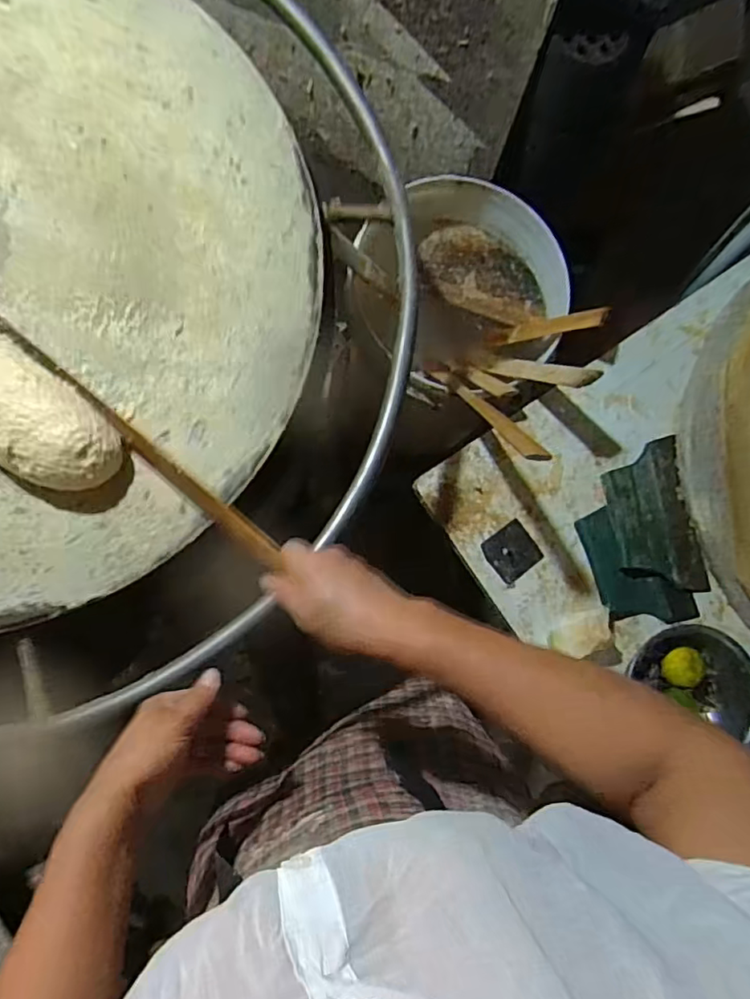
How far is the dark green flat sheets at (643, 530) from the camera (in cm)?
73.8
